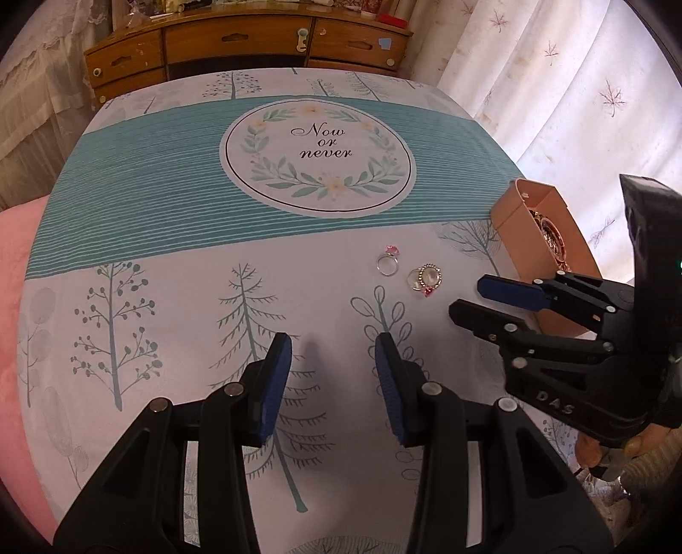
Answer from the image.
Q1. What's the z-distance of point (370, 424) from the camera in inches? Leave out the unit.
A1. 5.3

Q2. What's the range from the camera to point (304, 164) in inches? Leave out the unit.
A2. 8.8

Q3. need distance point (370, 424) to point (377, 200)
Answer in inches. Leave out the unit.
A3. 6.9

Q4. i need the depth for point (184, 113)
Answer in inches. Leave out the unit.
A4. 9.5

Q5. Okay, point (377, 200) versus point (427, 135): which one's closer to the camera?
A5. point (377, 200)

